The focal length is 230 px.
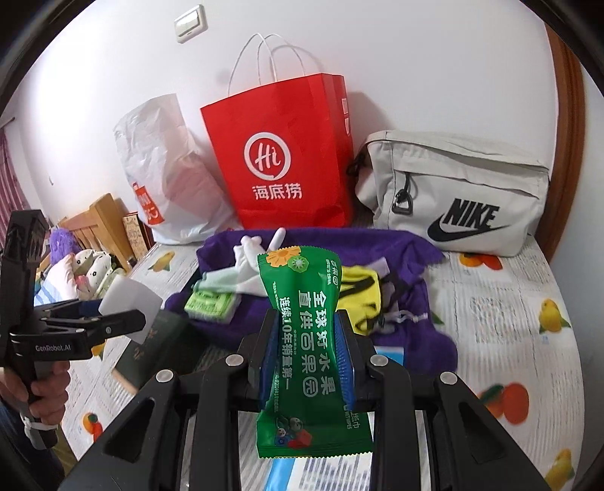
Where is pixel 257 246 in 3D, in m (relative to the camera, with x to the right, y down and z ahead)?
(-0.076, -0.016, 0.349)

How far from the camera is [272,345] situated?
9.0 cm

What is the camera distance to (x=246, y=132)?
33.0cm

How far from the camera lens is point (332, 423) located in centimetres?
8.4

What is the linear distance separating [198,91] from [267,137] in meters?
0.29

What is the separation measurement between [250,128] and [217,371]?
0.36 m

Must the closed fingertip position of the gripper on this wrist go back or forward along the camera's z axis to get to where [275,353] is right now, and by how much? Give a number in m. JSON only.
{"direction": "back", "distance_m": 0.035}

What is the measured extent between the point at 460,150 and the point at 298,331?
32.8cm

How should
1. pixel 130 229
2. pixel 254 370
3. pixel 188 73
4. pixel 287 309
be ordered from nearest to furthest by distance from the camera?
pixel 254 370, pixel 287 309, pixel 188 73, pixel 130 229

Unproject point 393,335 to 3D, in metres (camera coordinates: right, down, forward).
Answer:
(0.094, 0.084, 0.229)

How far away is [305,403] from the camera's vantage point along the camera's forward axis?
8.9cm

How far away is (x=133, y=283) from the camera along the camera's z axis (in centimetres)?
17.0

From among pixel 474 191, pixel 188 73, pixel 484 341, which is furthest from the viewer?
pixel 188 73

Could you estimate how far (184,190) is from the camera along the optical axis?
39.3 centimetres

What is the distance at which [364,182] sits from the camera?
36.7 centimetres

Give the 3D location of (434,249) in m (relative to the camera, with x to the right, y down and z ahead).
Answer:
(0.191, -0.012, 0.311)

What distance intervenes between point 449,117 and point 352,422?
18.65 inches

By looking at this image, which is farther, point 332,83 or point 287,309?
point 332,83

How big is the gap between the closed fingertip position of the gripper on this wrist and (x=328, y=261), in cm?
3.7

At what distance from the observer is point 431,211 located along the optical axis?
11.84 inches

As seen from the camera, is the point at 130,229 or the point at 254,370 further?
the point at 130,229

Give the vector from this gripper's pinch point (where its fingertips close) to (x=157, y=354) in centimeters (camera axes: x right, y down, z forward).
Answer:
(-17.1, 7.3, 7.7)

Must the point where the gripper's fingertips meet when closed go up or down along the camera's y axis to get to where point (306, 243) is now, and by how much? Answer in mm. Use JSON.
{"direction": "up", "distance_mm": 59}

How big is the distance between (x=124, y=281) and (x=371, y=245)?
33.5cm

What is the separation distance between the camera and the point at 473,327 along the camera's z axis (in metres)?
0.23

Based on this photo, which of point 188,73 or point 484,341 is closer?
point 484,341

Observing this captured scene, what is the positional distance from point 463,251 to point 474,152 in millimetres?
162
